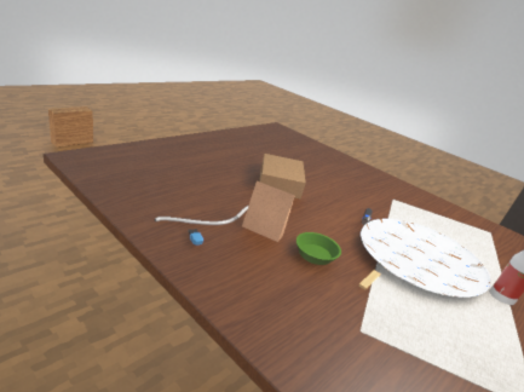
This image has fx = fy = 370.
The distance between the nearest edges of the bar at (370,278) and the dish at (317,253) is 2.4 inches.
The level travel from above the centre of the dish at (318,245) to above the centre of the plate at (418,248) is 9.3 inches.
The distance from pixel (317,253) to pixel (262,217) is 5.3 inches.
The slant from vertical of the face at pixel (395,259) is 90 deg.
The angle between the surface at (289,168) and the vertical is 90 deg.
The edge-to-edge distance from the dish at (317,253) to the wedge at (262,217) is 1.3 inches.
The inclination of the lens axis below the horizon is 27 deg.
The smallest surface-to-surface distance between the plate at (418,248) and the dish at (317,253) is 2.4 inches.
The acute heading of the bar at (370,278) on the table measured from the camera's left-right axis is 52 deg.
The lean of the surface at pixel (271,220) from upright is 16 deg.
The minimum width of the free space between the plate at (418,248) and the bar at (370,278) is 0.6 inches.
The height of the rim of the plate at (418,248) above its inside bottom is 0.7 inches.
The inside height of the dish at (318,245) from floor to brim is 0.8 inches.
